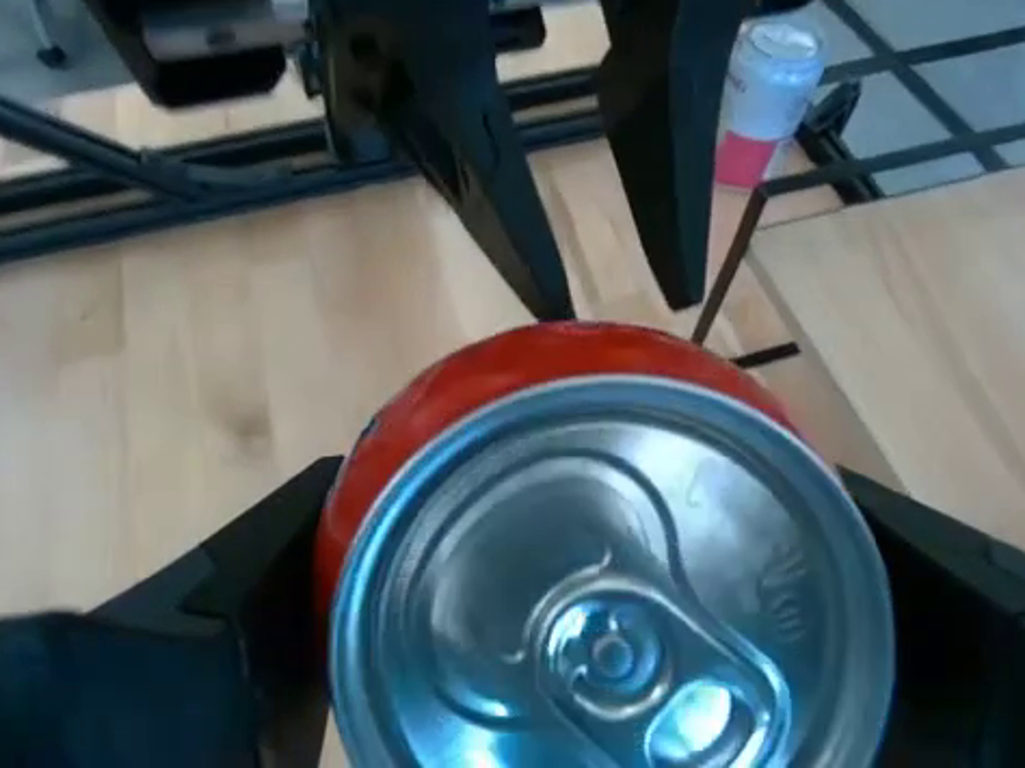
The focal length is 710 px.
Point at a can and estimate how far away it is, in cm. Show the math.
Location: (608, 596)
Edge pixels: (316, 547), (872, 544)
Apparent size = sqrt((872 - 316)^2 + (547 - 544)^2) = 556 px
True size ≈ 5.8 cm
Depth = focal length * true size / apparent size = 710 * 5.8 / 556 = 7.4 cm
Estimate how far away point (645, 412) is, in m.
0.071
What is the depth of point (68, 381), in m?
0.497
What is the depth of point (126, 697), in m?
0.042
